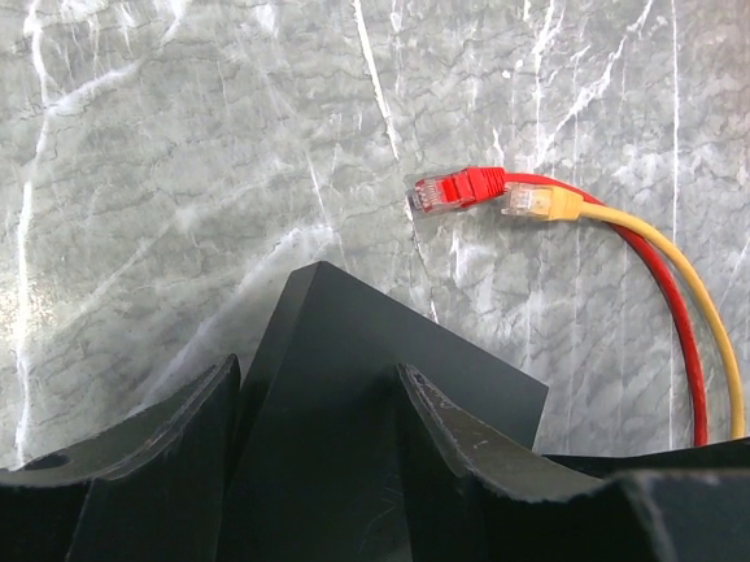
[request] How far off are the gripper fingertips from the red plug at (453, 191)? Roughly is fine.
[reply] About 9 cm
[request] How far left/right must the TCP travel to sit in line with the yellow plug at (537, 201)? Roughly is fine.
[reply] 8 cm right
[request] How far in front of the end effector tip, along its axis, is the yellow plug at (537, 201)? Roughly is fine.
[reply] About 8 cm
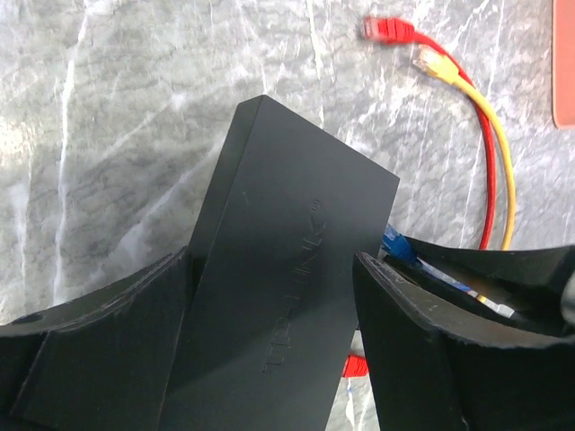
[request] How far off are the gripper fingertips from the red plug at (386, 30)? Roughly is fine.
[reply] About 17 cm
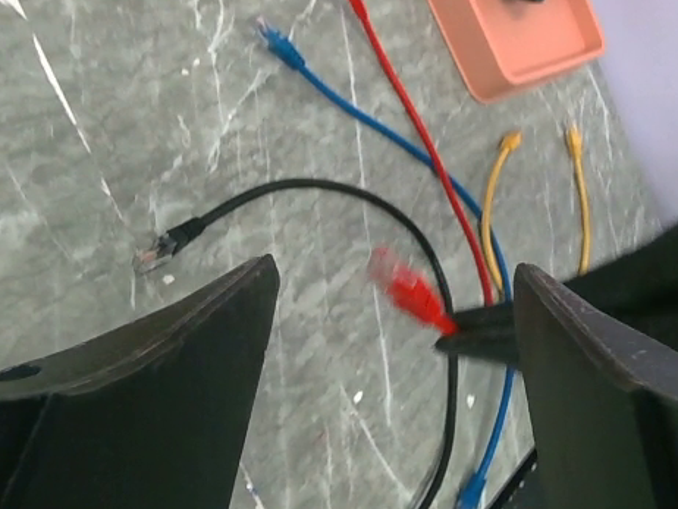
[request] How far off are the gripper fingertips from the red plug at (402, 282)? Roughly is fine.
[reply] About 6 cm
